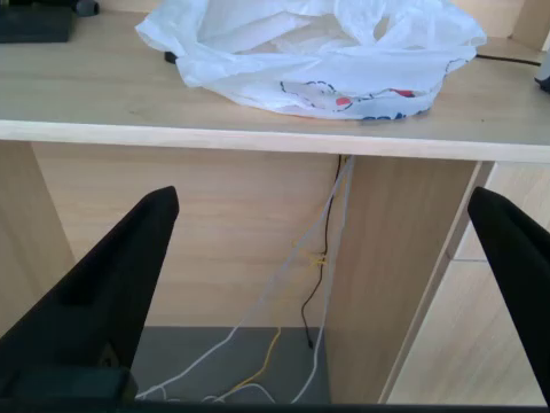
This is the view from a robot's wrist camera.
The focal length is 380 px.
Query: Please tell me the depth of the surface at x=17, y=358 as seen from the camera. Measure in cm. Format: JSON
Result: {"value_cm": 6.8}
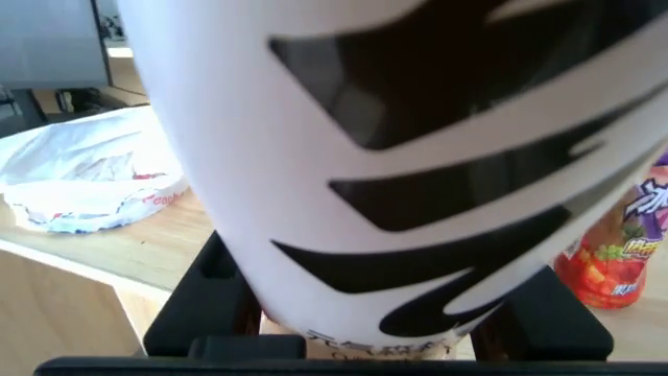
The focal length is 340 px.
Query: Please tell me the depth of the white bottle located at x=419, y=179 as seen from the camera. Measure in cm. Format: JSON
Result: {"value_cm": 4.3}
